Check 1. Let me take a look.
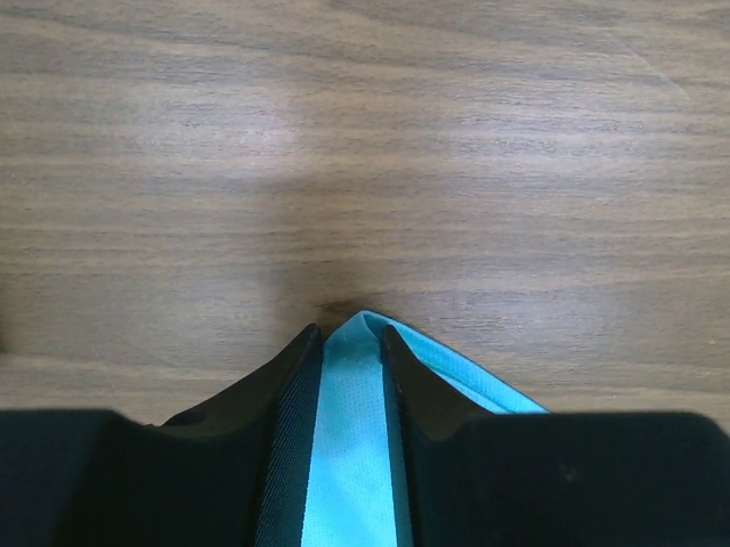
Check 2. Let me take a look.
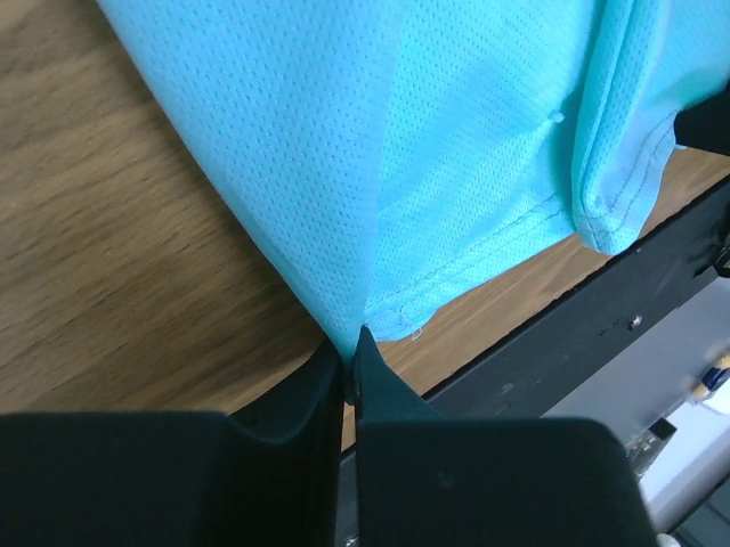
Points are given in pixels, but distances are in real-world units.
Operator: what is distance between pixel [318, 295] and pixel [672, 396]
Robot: around 0.71 m
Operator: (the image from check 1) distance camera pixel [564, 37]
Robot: around 0.13 m
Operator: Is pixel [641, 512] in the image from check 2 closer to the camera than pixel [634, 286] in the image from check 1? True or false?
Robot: true
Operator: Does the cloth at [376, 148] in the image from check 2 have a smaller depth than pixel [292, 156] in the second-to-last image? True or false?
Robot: true
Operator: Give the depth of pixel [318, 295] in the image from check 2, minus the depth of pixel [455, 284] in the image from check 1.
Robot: -0.04 m
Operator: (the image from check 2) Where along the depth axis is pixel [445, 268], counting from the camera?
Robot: around 0.16 m
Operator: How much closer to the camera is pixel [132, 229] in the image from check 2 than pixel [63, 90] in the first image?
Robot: 0.03 m
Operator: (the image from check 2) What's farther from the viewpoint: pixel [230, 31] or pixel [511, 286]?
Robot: pixel [511, 286]
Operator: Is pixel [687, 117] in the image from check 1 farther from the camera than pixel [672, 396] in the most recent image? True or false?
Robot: false
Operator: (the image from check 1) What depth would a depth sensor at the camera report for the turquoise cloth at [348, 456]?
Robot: around 0.16 m
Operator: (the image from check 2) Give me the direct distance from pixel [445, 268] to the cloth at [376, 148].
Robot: around 0.07 m
